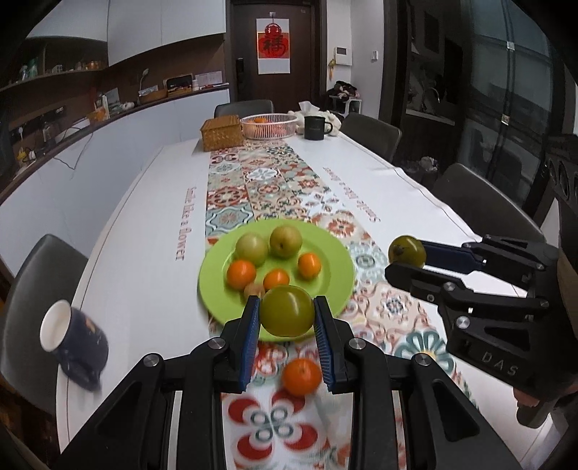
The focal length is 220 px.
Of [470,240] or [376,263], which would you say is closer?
[376,263]

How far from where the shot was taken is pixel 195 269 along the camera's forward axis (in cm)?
33.0

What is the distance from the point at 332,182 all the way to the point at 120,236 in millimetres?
526

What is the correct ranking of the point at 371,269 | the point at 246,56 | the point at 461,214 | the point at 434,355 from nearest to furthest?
the point at 434,355
the point at 371,269
the point at 461,214
the point at 246,56

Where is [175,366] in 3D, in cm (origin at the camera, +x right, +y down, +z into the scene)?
(-4.3, 4.6, 6.8)

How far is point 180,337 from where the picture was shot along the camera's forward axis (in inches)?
9.57

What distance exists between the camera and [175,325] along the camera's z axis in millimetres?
256

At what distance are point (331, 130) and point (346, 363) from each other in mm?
923

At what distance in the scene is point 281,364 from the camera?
0.733 ft

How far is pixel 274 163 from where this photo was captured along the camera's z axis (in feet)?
2.070

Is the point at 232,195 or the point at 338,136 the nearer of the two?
the point at 232,195

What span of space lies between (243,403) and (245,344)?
16.8 centimetres

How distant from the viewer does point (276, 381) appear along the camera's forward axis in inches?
8.18

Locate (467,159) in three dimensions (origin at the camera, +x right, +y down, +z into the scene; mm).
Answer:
(1154, -545, 980)

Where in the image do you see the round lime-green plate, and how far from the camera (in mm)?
(336, 289), 281 mm

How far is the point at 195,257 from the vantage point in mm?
350

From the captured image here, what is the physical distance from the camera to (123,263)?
33.8 centimetres

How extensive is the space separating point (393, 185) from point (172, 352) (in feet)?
1.994
